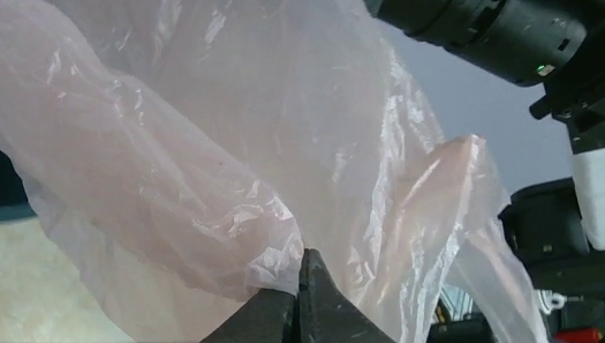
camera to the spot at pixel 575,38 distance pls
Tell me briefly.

0.241 metres from the camera.

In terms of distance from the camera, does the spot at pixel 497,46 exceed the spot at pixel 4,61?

Yes

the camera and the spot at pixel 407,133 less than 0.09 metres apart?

No

